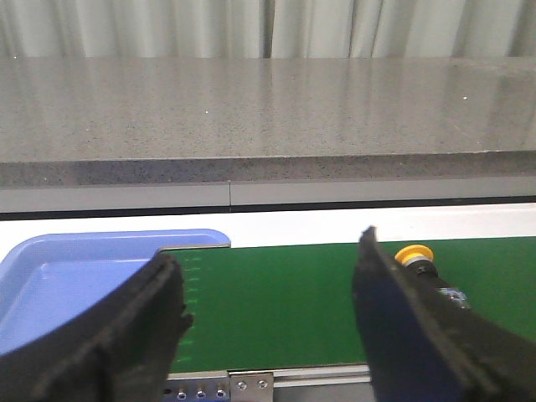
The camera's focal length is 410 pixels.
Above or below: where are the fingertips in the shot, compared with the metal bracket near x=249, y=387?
above
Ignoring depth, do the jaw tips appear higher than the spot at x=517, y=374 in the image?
yes
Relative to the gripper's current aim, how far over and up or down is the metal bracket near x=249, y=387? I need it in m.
0.012 m left; 0.192 m down
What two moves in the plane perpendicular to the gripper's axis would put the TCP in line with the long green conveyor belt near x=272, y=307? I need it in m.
0.007 m right; 0.162 m down
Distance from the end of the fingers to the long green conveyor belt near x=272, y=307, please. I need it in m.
0.266 m
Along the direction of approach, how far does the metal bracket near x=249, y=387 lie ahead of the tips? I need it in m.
0.153 m
